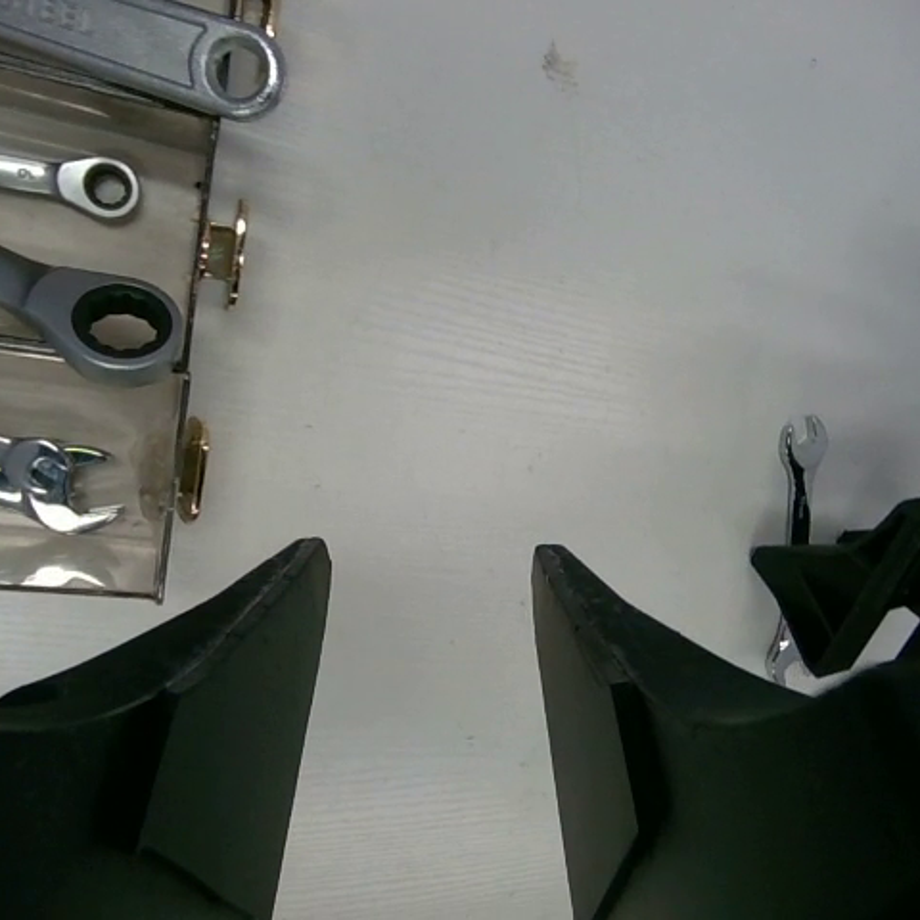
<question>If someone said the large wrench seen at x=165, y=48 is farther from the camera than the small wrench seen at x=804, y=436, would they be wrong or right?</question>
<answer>wrong</answer>
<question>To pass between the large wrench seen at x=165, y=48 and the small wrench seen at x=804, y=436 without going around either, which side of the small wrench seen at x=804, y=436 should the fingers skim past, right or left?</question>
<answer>left</answer>
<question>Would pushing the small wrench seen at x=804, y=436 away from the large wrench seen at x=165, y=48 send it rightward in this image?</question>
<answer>yes</answer>
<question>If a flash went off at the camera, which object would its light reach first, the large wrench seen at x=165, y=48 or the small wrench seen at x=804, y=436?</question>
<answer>the large wrench</answer>
